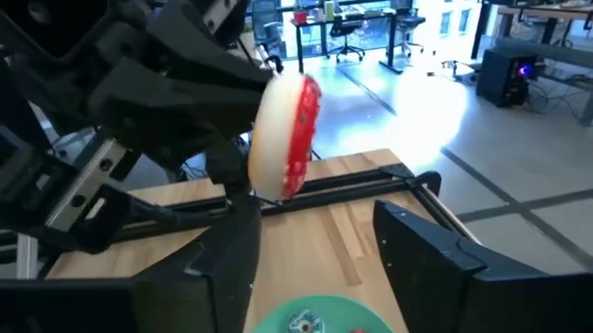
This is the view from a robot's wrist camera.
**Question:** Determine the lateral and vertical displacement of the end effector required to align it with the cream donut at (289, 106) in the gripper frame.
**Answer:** Move 0.012m left and 0.037m up.

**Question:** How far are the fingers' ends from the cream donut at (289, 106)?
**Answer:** I'd put it at 0.042m.

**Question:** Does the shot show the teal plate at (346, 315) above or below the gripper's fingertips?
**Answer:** The teal plate at (346, 315) appears below the gripper's fingertips in the shot.

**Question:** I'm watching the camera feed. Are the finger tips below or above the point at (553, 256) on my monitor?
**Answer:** In the picture, the finger tips are above the point at (553, 256).

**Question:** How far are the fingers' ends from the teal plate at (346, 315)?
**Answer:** I'd put it at 0.352m.

